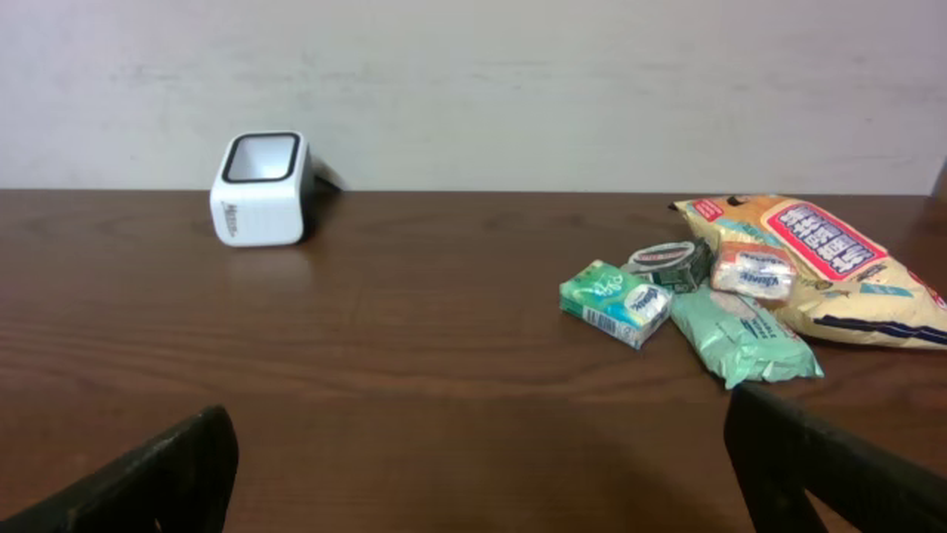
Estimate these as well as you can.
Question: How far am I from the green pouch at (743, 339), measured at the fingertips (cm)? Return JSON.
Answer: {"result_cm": 29.7}

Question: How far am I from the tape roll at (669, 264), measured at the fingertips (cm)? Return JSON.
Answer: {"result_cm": 34.9}

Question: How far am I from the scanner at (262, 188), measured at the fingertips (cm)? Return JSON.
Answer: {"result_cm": 42.3}

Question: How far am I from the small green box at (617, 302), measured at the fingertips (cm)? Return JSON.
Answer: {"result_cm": 29.5}

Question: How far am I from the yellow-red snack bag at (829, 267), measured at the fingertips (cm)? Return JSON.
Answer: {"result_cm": 40.5}

